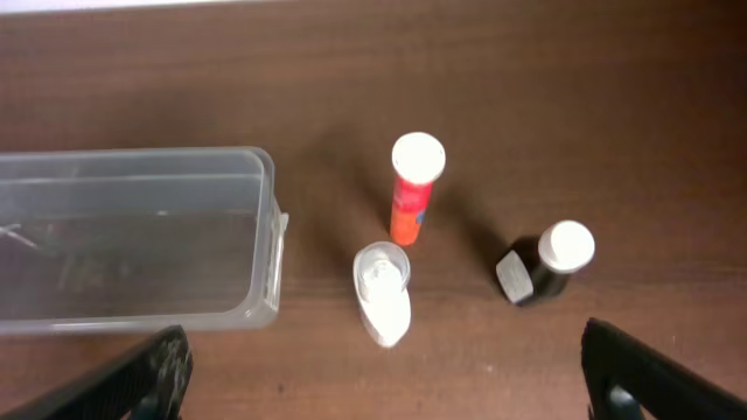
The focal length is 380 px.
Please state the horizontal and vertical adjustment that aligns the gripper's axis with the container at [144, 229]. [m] To center the container at [144, 229] on the tool axis, the gripper moves 0.226 m to the left and 0.102 m down.
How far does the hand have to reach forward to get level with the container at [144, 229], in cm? 25.8 cm more.
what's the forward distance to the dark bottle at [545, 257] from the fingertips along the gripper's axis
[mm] About 152 mm along the axis.
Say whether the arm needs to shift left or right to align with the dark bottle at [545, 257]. It's right for the dark bottle at [545, 257].
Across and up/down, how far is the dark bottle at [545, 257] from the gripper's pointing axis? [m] You'd move 0.120 m to the right and 0.067 m down.
